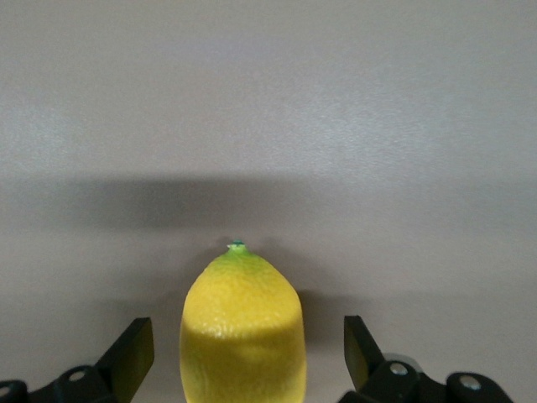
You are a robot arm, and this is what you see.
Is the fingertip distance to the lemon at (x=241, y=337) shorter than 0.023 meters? No.
